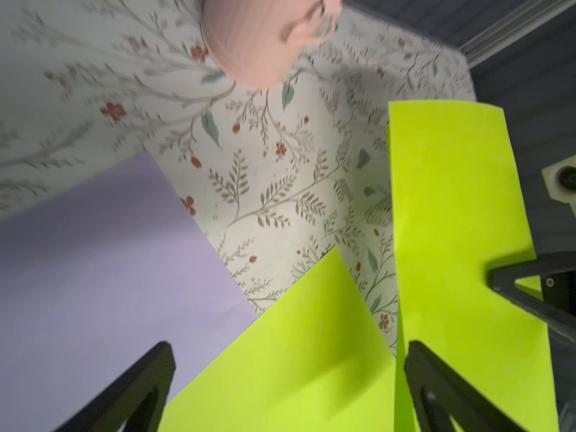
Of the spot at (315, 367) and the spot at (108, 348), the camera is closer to the spot at (108, 348).
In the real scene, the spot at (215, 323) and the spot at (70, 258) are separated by 10.5 centimetres, point to point.
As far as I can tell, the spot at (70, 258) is 15.4 centimetres from the camera.
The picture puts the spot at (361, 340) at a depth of 26.1 centimetres.
